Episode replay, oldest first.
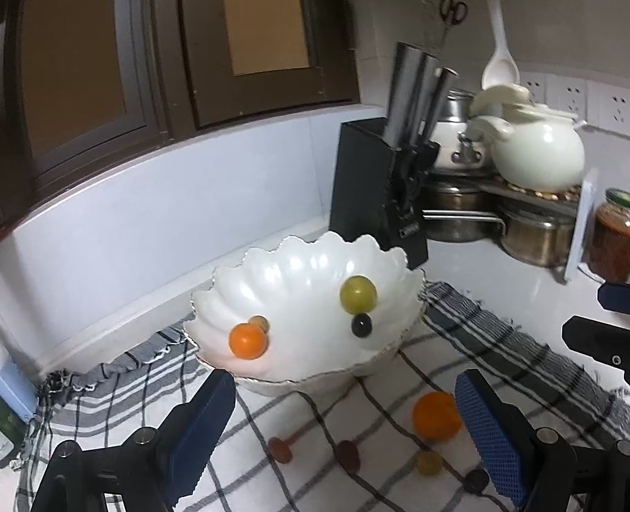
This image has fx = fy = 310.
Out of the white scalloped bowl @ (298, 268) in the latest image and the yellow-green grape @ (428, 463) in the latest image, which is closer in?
The yellow-green grape is nearer.
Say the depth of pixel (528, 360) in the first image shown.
Close to 26.5 centimeters.
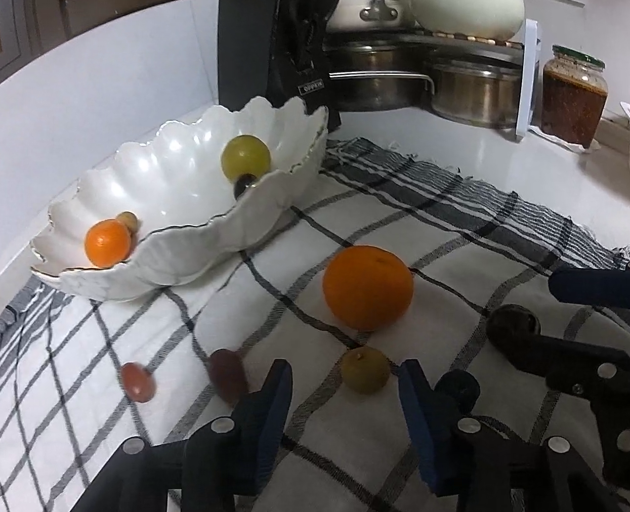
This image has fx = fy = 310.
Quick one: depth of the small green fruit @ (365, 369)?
Roughly 12.6 centimeters from the viewpoint.
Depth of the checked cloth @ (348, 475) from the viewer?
It's 10.4 centimeters away.
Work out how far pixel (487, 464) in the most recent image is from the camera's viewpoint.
Roughly 5.1 centimeters from the viewpoint.
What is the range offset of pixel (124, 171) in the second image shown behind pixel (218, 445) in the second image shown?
24.0 centimeters behind.
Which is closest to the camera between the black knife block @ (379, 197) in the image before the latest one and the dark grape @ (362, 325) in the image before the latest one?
I'd say the dark grape.
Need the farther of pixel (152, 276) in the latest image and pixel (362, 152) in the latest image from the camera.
Farther: pixel (362, 152) in the latest image
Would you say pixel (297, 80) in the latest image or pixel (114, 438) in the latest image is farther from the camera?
pixel (297, 80) in the latest image
